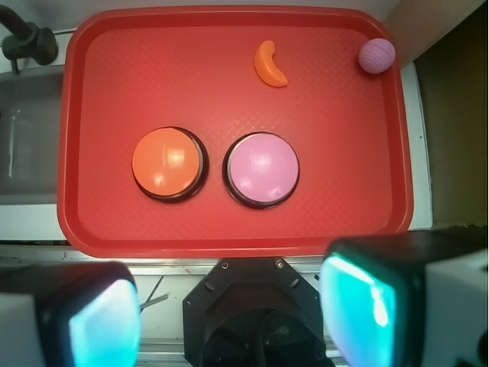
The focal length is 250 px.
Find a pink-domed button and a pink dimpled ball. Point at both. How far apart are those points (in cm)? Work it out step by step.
Pink-domed button: pixel (263, 169), depth ≈ 25.8 cm
Pink dimpled ball: pixel (377, 54), depth ≈ 27.7 cm
Gap across the image ≈ 19.1 cm
Depth gap = 27.7 - 25.8 = 1.9 cm
Distance = √(gap across the image² + depth gap²) = √(19.1² + 1.9²) = 19.2 cm
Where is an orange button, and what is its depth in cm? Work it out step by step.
Pixel: (167, 161)
Edge pixels: (170, 128), (170, 200)
Span in the image = 200 - 128 = 72 px
True span ≈ 7.7 cm
Distance from the camera = focal length × true span / span in the image = 250 × 7.7 / 72 = 26.7 cm
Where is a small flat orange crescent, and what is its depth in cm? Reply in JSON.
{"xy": [270, 64], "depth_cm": 29.6}
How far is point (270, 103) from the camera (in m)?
0.302
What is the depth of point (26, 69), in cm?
33.8
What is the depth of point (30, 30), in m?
0.307
